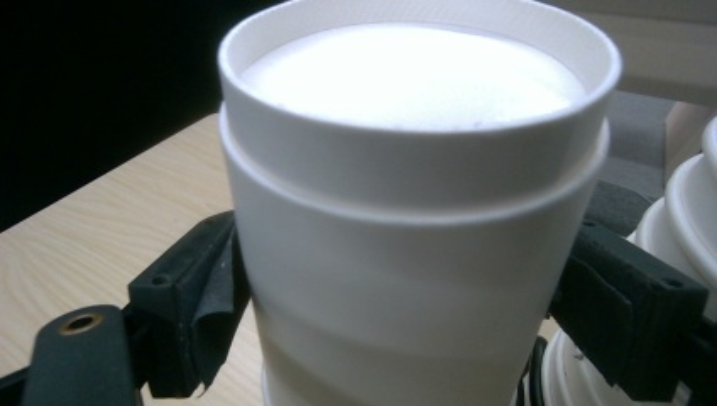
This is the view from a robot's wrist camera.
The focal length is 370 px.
- pixel of the white paper cup: <405, 210>
- depth reading for point <181, 257>: 7.1 cm
